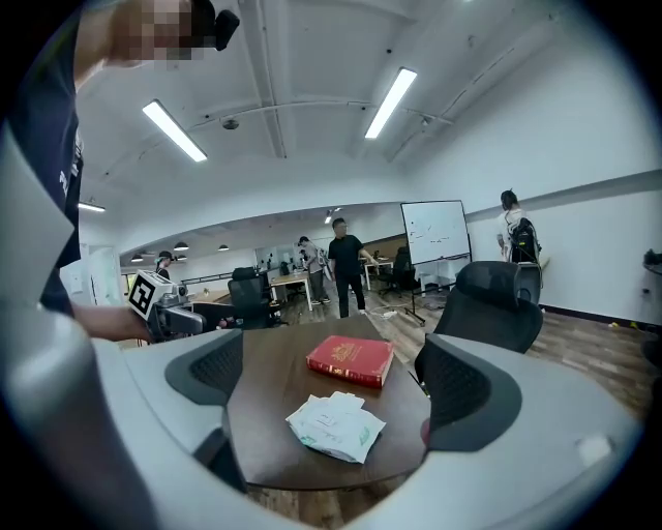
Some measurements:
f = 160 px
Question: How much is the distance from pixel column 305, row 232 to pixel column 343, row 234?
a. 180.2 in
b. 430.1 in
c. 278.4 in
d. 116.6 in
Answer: d.

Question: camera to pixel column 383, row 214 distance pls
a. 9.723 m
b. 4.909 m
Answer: b.

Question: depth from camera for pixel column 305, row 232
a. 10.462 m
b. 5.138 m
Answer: b.

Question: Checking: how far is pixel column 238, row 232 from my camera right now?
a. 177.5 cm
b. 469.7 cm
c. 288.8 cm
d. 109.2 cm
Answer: b.

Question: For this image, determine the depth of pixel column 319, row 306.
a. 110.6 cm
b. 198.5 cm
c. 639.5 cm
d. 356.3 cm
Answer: d.

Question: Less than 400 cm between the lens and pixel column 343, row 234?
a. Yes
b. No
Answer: a.

